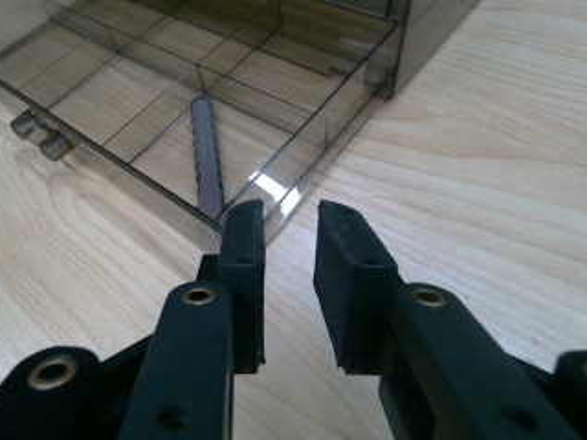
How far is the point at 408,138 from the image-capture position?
0.18 metres

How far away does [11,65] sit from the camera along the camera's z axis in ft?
0.76

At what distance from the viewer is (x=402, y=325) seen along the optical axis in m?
0.07

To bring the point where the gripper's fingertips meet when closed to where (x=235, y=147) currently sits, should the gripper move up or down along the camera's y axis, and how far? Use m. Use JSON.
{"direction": "up", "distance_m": 0.040}

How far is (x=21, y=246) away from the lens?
0.16m

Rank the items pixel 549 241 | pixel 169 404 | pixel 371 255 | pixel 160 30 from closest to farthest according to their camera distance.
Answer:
pixel 169 404 < pixel 371 255 < pixel 549 241 < pixel 160 30

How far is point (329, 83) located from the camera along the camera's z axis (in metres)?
0.20

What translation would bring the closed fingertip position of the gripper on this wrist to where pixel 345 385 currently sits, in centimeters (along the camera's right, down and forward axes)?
(1.7, 4.5, 1.2)

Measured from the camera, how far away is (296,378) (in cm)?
12.7

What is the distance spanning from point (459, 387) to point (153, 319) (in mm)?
113

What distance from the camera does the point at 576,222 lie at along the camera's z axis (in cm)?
15.3

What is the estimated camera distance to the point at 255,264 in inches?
2.92

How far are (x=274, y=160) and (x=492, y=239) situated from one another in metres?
0.08

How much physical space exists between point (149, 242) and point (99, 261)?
2.1cm

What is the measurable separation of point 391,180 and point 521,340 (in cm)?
7.2

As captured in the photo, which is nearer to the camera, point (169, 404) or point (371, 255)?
point (169, 404)

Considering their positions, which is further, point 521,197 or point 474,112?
point 474,112

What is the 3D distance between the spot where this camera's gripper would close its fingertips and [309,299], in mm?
36

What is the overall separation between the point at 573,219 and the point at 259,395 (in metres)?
0.13

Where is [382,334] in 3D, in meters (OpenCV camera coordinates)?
(0.017, 0.022, 0.077)

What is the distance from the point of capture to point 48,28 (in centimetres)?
25.1

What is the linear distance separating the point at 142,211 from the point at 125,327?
50mm

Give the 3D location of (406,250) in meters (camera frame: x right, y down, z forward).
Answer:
(0.041, 0.011, 0.149)

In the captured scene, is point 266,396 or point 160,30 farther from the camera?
point 160,30

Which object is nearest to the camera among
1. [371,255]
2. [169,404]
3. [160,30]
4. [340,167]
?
[169,404]

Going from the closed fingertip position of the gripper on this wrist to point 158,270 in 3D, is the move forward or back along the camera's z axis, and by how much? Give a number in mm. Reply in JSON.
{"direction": "forward", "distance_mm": 37}

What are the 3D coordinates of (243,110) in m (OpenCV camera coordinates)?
(-0.025, -0.053, 0.194)
